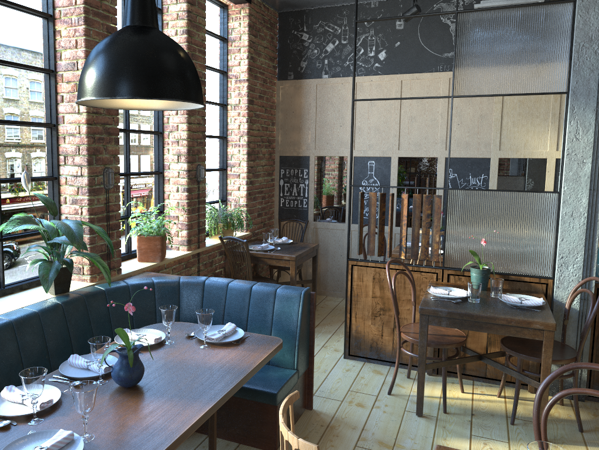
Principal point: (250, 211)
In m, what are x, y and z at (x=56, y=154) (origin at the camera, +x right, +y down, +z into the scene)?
(-1.27, -0.37, 3.37)

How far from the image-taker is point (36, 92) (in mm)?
3236

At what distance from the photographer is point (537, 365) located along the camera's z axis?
366cm

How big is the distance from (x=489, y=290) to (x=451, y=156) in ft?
6.97

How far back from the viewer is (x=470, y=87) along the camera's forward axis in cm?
369

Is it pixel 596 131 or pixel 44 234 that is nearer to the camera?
pixel 44 234

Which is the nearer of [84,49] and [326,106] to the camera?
[84,49]

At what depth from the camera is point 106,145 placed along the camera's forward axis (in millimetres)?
3446

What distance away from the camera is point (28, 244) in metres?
3.25

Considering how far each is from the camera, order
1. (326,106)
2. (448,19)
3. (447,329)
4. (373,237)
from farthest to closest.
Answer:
(326,106)
(448,19)
(373,237)
(447,329)

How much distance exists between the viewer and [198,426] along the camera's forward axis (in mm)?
1963

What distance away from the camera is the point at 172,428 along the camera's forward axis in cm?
190

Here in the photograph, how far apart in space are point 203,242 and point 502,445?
9.11 ft

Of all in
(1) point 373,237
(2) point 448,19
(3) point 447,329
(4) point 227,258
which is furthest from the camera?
(2) point 448,19

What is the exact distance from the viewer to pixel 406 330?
11.8 ft

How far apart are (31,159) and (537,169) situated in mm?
4590

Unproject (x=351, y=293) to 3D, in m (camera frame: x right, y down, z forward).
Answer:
(0.82, 0.66, 4.17)

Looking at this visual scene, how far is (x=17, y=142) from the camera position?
3.13m

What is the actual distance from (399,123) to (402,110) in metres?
0.15

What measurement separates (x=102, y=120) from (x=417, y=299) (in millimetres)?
2652

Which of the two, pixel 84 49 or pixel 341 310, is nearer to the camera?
pixel 84 49

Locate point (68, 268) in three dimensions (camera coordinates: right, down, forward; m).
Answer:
(-1.04, 0.32, 2.95)

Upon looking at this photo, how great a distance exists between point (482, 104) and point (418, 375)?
3155 millimetres
